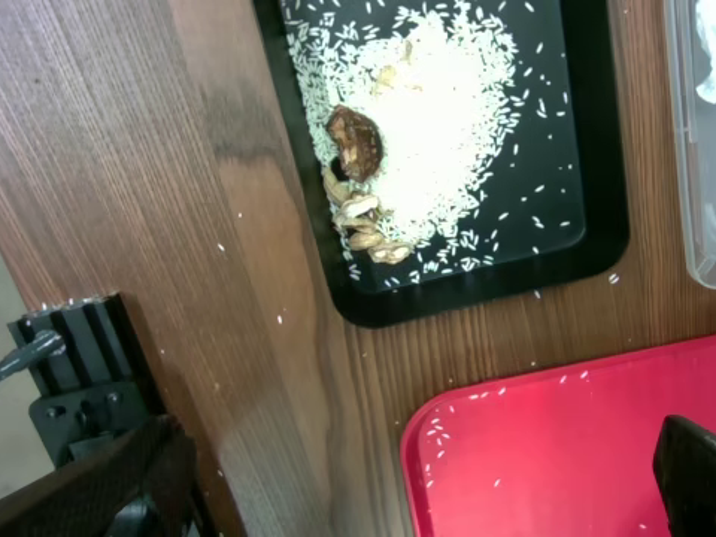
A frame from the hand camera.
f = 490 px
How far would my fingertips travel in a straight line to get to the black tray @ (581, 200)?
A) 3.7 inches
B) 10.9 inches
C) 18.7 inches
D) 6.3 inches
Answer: B) 10.9 inches
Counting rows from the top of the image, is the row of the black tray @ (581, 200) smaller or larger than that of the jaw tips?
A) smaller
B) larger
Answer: A) smaller
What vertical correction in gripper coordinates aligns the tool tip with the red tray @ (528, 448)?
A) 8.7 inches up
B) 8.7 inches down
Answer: B) 8.7 inches down
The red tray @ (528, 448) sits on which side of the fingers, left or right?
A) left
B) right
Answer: B) right
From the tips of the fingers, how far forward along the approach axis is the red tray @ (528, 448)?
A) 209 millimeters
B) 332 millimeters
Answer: A) 209 millimeters
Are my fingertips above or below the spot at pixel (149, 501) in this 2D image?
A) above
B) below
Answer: A) above
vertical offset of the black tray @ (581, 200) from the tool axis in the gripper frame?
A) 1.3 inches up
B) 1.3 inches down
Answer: B) 1.3 inches down
